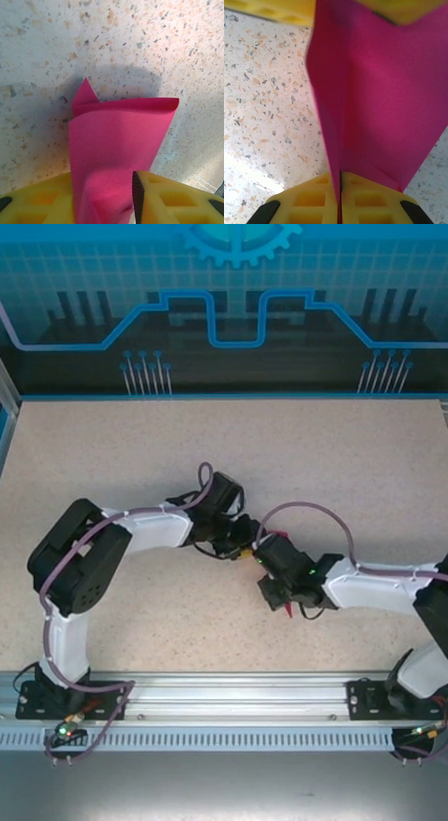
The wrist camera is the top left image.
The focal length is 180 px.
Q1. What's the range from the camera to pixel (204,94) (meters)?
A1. ~0.192 meters

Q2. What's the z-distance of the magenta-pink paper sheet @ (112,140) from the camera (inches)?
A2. ~3.6 inches

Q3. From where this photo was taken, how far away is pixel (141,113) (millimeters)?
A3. ~100 millimeters

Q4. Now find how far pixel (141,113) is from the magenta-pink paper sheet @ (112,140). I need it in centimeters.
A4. ~2.2 centimeters

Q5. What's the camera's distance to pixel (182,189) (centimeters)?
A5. ~6.9 centimeters

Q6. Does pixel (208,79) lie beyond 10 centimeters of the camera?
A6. yep

